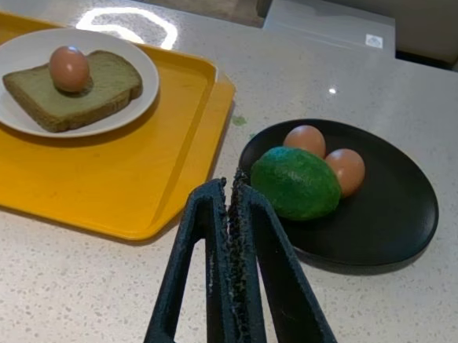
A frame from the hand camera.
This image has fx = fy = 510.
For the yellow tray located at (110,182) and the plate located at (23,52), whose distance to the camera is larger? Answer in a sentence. Measured from the camera, the farther of the yellow tray located at (110,182) and the plate located at (23,52) is the plate.
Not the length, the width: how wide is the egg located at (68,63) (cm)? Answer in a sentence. Side to side, the width of the egg located at (68,63) is about 4.3 centimeters.
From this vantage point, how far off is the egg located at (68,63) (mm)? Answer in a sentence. The egg located at (68,63) appears at a camera distance of 530 millimeters.
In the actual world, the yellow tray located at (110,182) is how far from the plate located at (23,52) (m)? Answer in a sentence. The real-world distance between the yellow tray located at (110,182) and the plate located at (23,52) is approximately 0.221 meters.
